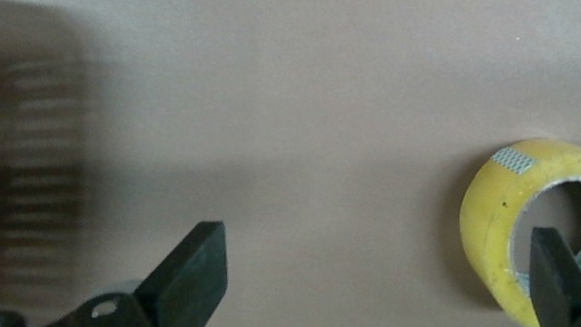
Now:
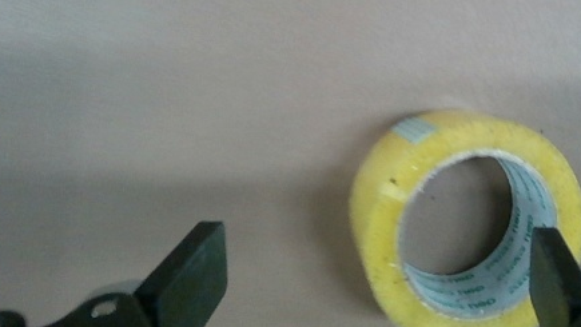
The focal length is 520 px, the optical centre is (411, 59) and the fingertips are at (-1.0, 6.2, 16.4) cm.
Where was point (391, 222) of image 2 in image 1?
[504, 237]
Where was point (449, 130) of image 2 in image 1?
[546, 161]
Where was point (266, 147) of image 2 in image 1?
[392, 176]
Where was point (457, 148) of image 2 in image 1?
[553, 176]
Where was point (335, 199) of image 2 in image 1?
[448, 216]
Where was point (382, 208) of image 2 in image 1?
[497, 226]
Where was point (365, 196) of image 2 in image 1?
[480, 216]
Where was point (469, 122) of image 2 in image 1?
[561, 154]
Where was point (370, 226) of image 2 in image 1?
[488, 240]
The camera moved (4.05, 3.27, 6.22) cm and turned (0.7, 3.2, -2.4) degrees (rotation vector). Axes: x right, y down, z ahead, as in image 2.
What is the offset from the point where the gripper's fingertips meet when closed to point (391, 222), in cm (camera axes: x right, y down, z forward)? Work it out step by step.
Same point in image 1: (504, 237)
Lens distortion: small
Corrected for the turn = (504, 237) rotated by (-0.7, -3.2, 2.4) degrees = (467, 246)
Parallax in x = 467 - 391 = 76 px
Pixels from centre = 467 - 411 = 56 px
Depth = (focal length · move right - pixels from centre · move ahead) / parallax = (520 · 4.05 - 56 · 6.22) / 76 = (2106 - 348.32) / 76 = 1757.68 / 76 = 23.1 cm
Right of the camera = (x - centre x) · depth / focal length = (391 - 411) · 23.1 / 520 = -0.9 cm
Down from the camera = (y - centre y) · depth / focal length = (222 - 59) · 23.1 / 520 = 7.2 cm
Offset = (right, down, depth) - fingertips = (-0.9, 7.2, 23.1) - (-1.0, 6.2, 16.4) = (0.1, 1.0, 6.7) cm
Between the fingers? no
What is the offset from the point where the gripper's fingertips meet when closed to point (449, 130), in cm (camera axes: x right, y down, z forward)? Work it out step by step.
Same point in image 1: (546, 161)
Lens distortion: small
Corrected for the turn = (546, 161) rotated by (-0.7, -3.2, 2.4) degrees = (511, 171)
Parallax in x = 511 - 449 = 62 px
Pixels from centre = 511 - 411 = 100 px
Depth = (focal length · move right - pixels from centre · move ahead) / parallax = (520 · 4.05 - 100 · 6.22) / 62 = (2106 - 622) / 62 = 1484 / 62 = 23.9 cm
Right of the camera = (x - centre x) · depth / focal length = (449 - 411) · 23.9 / 520 = 1.7 cm
Down from the camera = (y - centre y) · depth / focal length = (130 - 59) · 23.9 / 520 = 3.3 cm
Offset = (right, down, depth) - fingertips = (1.7, 3.3, 23.9) - (-1.0, 6.2, 16.4) = (2.7, -2.9, 7.5) cm
Between the fingers? no
